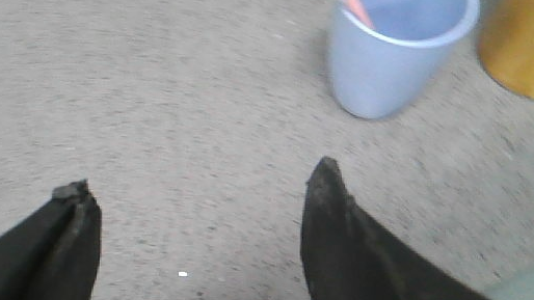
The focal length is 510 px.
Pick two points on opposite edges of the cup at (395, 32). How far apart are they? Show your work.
Real size ≈ 6.9 cm
Edges: (332, 21), (455, 44)
Size in the image = √((455 - 332)² + (44 - 21)²) = 125 px
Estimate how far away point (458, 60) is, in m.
0.399
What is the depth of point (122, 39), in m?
0.424
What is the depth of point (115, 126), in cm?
38.1
